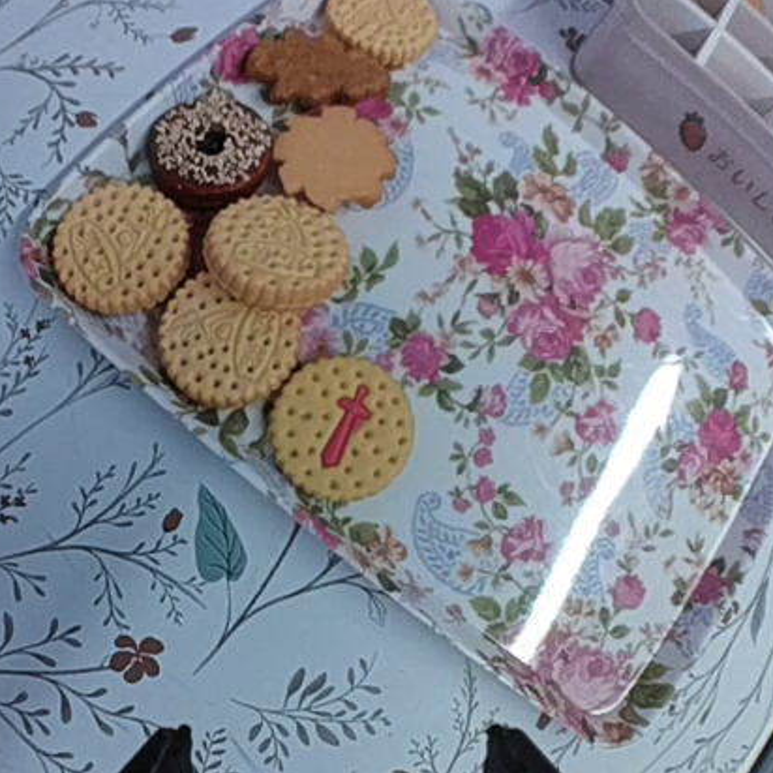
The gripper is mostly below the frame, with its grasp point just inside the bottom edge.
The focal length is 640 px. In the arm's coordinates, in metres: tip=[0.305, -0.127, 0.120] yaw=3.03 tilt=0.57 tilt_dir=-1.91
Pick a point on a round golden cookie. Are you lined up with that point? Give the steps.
Round golden cookie: at (340, 421)
Spot straight below the gripper: (290, 626)
Offset right in the picture ~ 0.015 m
Offset up in the picture ~ 0.069 m
Picture right, in the arm's axes = (cos(yaw), sin(yaw)) = (cos(3.03), sin(3.03)) = (-0.994, 0.111)
Picture up, in the arm's axes = (-sin(yaw), cos(yaw)) = (-0.111, -0.994)
Move = offset right * picture right + offset up * picture up = 0.015 * (-0.994, 0.111) + 0.069 * (-0.111, -0.994) = (-0.023, -0.067) m
Goal = tip + move = (0.305, -0.127) + (-0.023, -0.067) = (0.282, -0.194) m
Distance to move = sqrt((-0.023)**2 + (-0.067)**2) = 0.071 m
Lined up (within 0.02 m)? 0.071 >= 0.02, so no
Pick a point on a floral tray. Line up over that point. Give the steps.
Floral tray: at (603, 361)
Spot straight below the gripper: (290, 626)
Offset right in the picture ~ 0.120 m
Offset up in the picture ~ 0.096 m
Picture right, in the arm's axes = (cos(yaw), sin(yaw)) = (cos(3.03), sin(3.03)) = (-0.994, 0.111)
Picture up, in the arm's axes = (-sin(yaw), cos(yaw)) = (-0.111, -0.994)
Move = offset right * picture right + offset up * picture up = 0.120 * (-0.994, 0.111) + 0.096 * (-0.111, -0.994) = (-0.130, -0.082) m
Goal = tip + move = (0.305, -0.127) + (-0.130, -0.082) = (0.175, -0.209) m
Distance to move = sqrt((-0.130)**2 + (-0.082)**2) = 0.154 m
Lined up before the move (within 0.02 m)? 0.154 >= 0.02, so no
